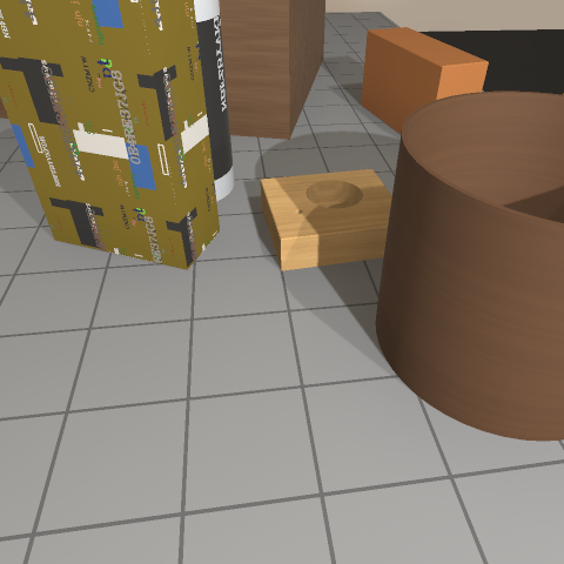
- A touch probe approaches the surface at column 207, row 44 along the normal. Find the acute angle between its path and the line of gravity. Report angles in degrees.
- 90 deg
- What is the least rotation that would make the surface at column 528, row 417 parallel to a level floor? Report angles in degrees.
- 89 deg
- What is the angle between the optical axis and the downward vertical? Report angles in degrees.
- 51 deg
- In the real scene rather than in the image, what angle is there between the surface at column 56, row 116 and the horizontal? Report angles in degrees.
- 90 deg
